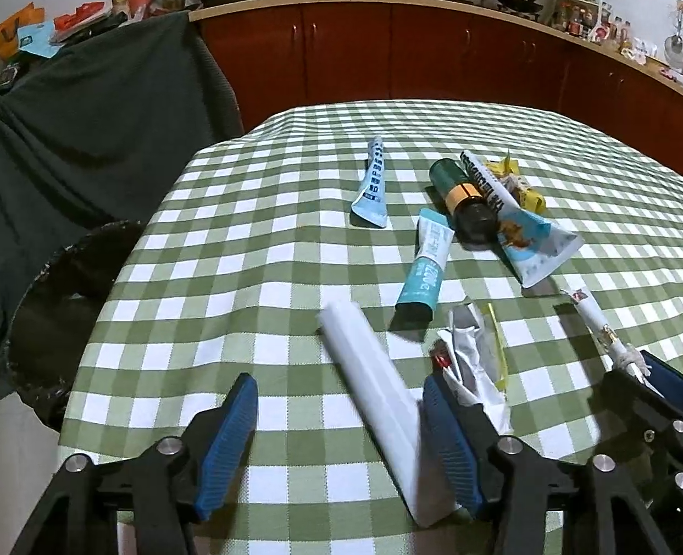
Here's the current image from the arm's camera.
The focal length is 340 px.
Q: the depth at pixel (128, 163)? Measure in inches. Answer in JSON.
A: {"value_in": 41.0}
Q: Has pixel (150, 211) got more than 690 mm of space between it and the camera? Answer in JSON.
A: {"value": true}
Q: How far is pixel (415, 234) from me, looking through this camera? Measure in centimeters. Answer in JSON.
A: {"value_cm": 19.5}
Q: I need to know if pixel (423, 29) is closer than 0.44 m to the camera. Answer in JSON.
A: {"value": false}
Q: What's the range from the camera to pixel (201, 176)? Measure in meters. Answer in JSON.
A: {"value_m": 0.254}
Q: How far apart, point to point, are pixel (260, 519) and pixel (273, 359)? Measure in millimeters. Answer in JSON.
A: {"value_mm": 66}
